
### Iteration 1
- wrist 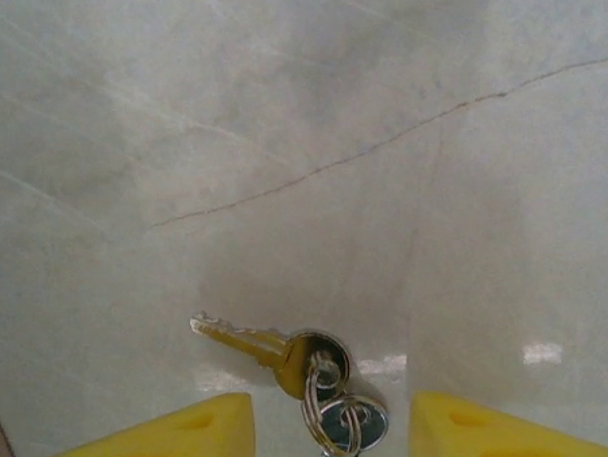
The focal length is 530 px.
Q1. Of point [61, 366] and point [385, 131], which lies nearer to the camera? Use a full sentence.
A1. Of point [61, 366] and point [385, 131], the lower depth value goes to point [385, 131].

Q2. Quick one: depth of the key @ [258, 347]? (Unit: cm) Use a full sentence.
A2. The camera is separated from the key @ [258, 347] by 9.8 cm.


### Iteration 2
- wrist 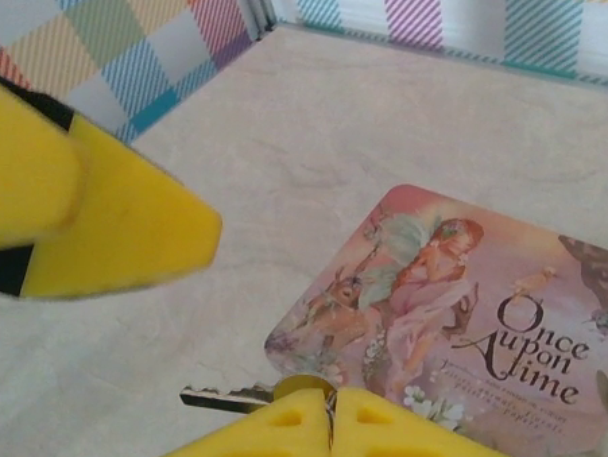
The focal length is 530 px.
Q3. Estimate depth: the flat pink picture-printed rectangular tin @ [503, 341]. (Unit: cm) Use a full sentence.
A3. The flat pink picture-printed rectangular tin @ [503, 341] lies at roughly 31.8 cm from the camera.

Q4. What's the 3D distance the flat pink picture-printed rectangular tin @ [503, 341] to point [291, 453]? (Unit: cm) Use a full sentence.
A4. distance from the flat pink picture-printed rectangular tin @ [503, 341] to point [291, 453] is roughly 27.8 cm

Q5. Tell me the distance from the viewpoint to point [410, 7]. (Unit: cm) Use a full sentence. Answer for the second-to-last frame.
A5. As far as I can tell, point [410, 7] is 7.6 cm from the camera.

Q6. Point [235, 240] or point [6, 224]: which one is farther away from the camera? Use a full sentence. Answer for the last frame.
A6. As for point [235, 240] and point [6, 224], the farther away is point [235, 240].

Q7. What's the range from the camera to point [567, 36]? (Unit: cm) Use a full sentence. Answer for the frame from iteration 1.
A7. The depth at point [567, 36] is 7.5 cm.

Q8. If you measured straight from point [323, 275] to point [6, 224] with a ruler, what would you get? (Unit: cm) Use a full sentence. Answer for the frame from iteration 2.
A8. Taking depth into account, point [323, 275] and point [6, 224] are 31.2 cm apart.

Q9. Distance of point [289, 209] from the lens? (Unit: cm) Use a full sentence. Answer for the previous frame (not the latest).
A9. The distance from the camera to point [289, 209] is 8.9 cm.

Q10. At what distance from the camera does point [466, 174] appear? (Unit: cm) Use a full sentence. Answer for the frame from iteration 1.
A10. The camera's distance to point [466, 174] comes out to 8.3 cm.

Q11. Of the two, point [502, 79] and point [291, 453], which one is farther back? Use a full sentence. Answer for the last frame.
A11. Of the two, point [502, 79] and point [291, 453], the farther is point [502, 79].

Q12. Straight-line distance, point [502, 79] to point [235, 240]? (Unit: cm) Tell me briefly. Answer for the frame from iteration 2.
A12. Straight-line distance, point [502, 79] to point [235, 240]: 36.2 cm.

